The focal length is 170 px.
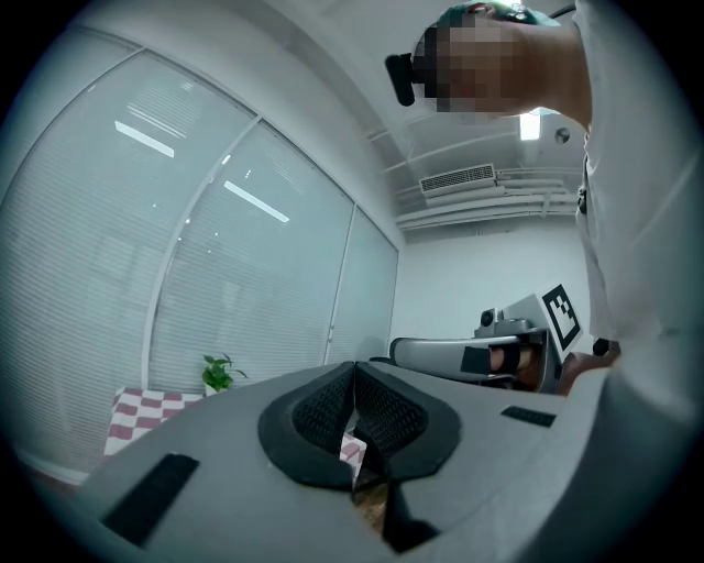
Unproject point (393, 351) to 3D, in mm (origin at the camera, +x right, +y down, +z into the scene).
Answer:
(31, 55, 119)

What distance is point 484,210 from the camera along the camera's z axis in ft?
5.28

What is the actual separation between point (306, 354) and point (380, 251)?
137.9cm

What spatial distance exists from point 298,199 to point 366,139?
157.2cm

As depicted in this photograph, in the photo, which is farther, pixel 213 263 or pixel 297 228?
pixel 297 228

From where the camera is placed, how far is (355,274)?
5.067 ft

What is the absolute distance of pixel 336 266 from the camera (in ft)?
4.41

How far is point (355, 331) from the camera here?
4.943 ft

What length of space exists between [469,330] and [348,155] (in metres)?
2.35

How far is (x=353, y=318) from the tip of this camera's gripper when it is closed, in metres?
1.41

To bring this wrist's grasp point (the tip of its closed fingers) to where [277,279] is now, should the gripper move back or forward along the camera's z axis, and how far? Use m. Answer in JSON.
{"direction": "forward", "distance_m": 0.837}

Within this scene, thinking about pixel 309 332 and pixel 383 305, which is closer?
pixel 309 332

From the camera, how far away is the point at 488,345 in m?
0.09

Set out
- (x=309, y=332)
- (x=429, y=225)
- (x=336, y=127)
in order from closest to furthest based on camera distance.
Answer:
(x=309, y=332)
(x=336, y=127)
(x=429, y=225)

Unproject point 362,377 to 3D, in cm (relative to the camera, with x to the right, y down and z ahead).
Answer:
(0.6, 6.1, 9.5)

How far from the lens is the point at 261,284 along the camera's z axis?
866mm

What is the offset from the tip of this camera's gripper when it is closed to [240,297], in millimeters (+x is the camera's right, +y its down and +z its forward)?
(-600, 39, 663)

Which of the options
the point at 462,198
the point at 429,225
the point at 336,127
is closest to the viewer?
the point at 336,127

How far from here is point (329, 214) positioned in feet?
4.25

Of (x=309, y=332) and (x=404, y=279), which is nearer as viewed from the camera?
(x=309, y=332)

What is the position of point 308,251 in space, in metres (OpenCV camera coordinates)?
(-0.310, -0.202, 1.132)

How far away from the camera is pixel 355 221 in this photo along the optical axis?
1.57m

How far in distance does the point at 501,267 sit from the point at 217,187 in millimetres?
2778

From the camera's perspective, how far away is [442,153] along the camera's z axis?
1749 millimetres

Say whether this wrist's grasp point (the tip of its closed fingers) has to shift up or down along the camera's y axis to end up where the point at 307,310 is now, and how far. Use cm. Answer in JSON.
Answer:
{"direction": "down", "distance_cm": 15.9}

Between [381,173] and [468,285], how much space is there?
1.87 m

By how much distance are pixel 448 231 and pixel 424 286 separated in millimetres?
951
